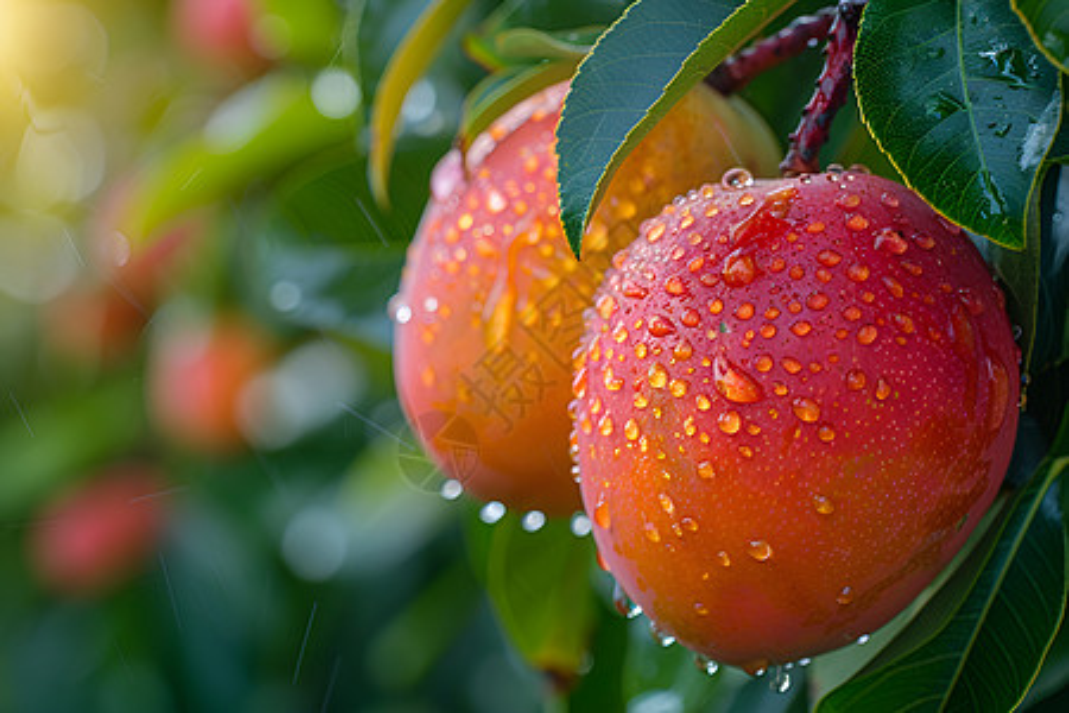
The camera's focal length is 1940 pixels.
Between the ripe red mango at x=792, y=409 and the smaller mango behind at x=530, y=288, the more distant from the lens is the smaller mango behind.
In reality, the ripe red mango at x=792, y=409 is 81 millimeters wide.
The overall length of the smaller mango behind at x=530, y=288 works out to 97 millimeters.
